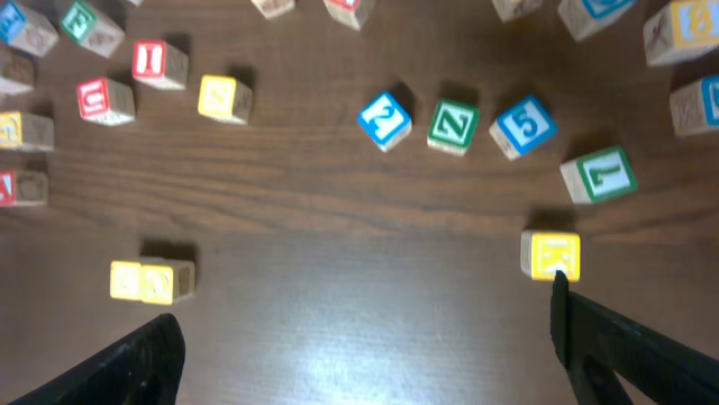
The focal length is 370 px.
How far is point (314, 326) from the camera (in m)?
0.304
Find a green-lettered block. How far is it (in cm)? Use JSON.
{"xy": [598, 174], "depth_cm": 23.8}
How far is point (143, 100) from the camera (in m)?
0.337
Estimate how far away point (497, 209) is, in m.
0.279
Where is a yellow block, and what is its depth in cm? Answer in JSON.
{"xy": [216, 105], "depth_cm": 28.9}
